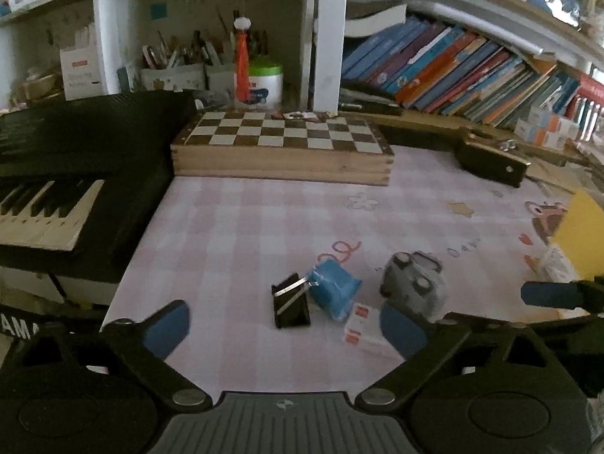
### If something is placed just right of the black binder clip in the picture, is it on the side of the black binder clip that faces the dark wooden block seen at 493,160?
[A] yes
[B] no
[A]

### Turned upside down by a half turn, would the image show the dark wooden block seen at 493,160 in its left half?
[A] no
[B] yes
[B]

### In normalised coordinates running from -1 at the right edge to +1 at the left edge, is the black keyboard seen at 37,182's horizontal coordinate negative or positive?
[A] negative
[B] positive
[B]

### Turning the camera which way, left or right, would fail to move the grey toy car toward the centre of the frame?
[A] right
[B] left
[B]

